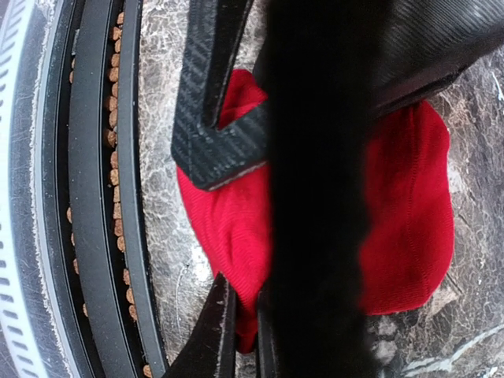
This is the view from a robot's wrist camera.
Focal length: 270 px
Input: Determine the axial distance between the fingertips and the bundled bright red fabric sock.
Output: 1.0 cm
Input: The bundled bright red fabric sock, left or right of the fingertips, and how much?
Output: Right: 6.0 cm
